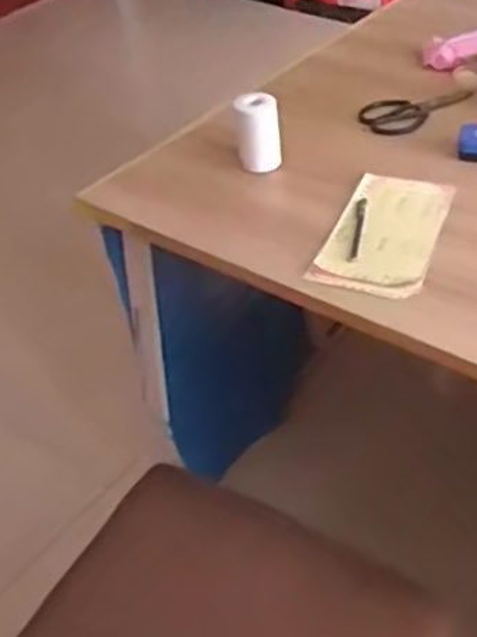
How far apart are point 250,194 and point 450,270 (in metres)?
0.382

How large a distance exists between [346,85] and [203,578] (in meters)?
0.967

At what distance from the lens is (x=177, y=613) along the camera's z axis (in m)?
1.068

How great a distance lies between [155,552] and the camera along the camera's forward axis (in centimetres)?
112.8

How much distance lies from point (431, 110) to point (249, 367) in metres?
0.779

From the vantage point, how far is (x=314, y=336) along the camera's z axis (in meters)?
1.869

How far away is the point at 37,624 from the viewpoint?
1064 mm

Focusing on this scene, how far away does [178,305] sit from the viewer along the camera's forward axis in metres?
1.436

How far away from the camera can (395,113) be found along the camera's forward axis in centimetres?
129.4

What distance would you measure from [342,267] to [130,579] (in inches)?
18.81

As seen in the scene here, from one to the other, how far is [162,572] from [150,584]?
0.79 inches

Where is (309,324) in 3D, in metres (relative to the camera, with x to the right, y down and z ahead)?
(0.168, 0.008, 1.848)

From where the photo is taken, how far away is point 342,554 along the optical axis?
1078mm

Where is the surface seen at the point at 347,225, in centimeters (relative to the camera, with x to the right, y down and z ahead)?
(15.0, -12.7, 107.8)

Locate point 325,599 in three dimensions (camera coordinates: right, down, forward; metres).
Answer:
(0.114, 0.344, 1.048)

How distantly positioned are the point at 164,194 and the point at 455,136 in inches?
18.35

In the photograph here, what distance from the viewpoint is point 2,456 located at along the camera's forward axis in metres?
1.763

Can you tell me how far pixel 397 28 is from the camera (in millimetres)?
1593
